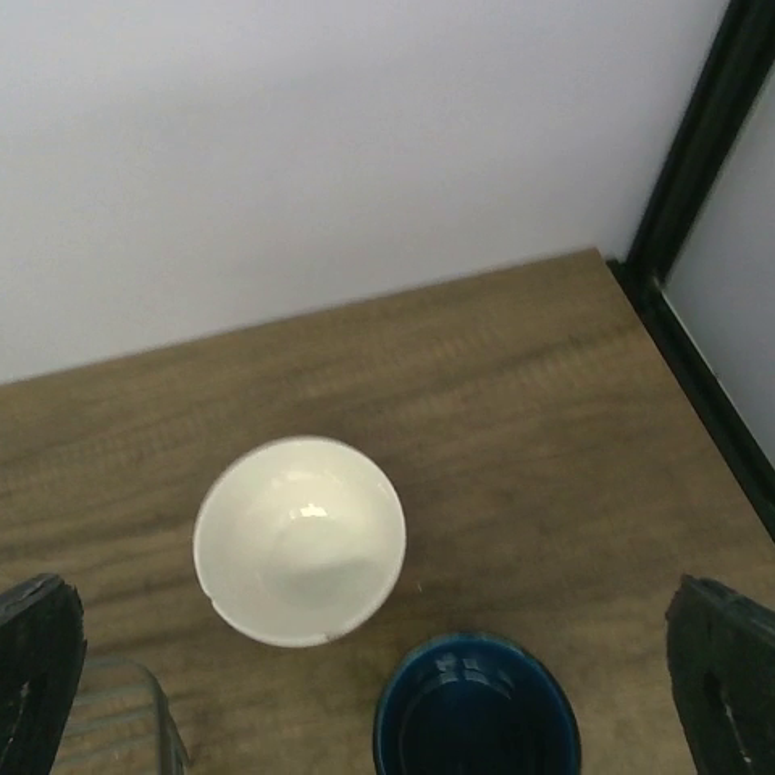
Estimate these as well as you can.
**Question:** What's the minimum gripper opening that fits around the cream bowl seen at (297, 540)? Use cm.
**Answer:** 11.6 centimetres

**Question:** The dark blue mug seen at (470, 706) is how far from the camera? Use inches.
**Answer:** 13.5 inches

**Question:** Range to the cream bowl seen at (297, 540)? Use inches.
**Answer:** 15.8 inches

